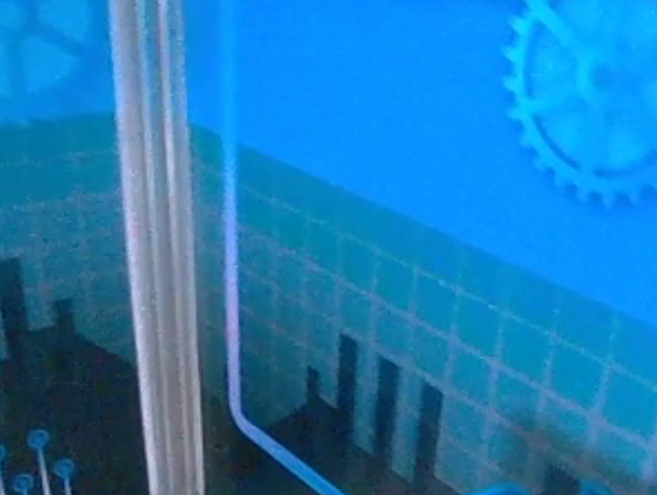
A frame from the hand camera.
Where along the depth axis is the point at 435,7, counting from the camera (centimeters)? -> 50.0 centimeters
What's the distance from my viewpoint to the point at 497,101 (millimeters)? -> 477 millimeters
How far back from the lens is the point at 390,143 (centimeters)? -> 55.2 centimeters
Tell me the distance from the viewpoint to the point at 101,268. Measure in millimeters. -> 776 millimeters
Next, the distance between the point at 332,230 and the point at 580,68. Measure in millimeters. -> 238 millimeters
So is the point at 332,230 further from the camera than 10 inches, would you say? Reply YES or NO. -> YES
